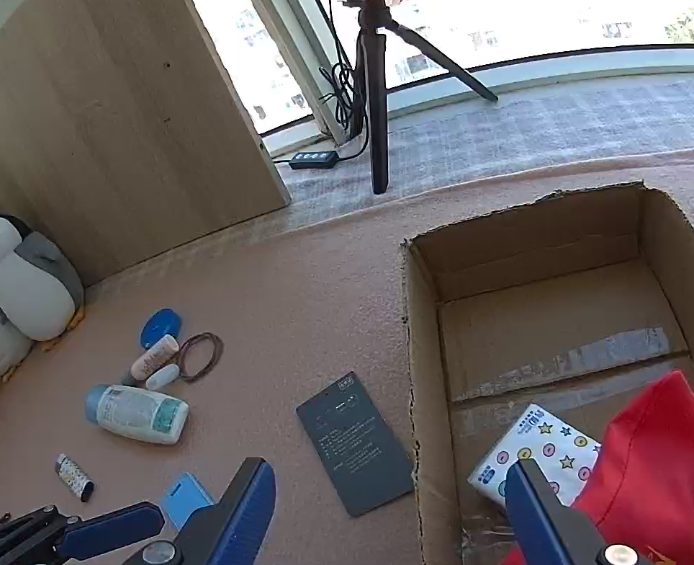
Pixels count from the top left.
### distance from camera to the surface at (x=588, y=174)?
Around 337 mm.

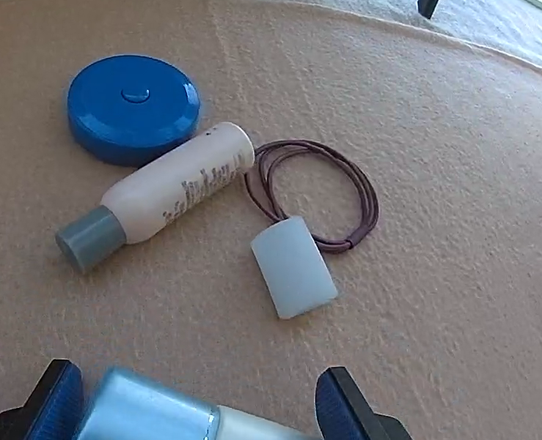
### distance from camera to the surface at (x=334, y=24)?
Around 255 mm.

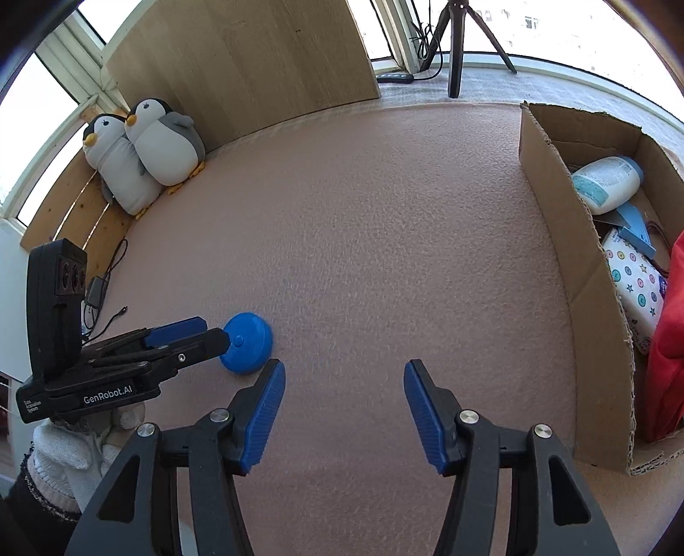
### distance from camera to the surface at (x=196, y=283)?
Around 270 mm.

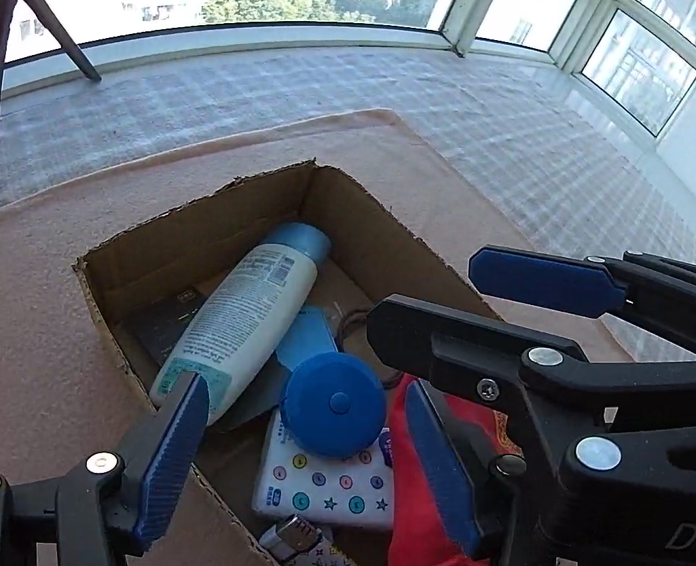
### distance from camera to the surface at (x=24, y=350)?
Around 184 mm.

